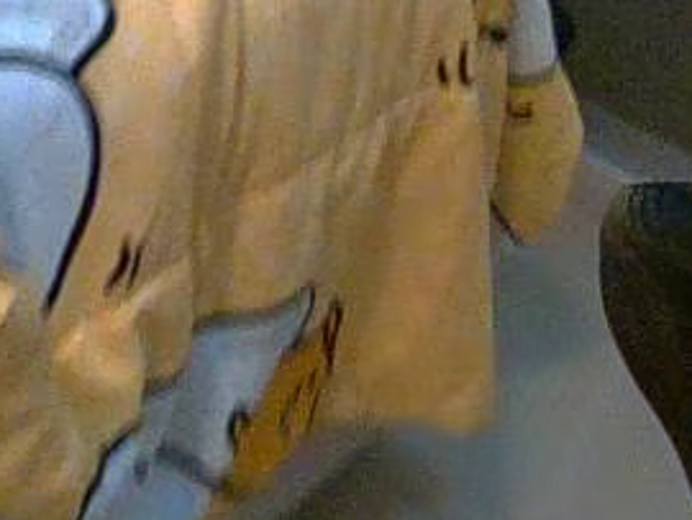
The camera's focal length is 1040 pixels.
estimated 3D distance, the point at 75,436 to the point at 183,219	4.2 inches.
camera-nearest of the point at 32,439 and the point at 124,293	The point at 32,439.
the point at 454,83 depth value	24.7 inches.
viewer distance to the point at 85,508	17.5 inches.
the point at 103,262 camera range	17.5 inches.
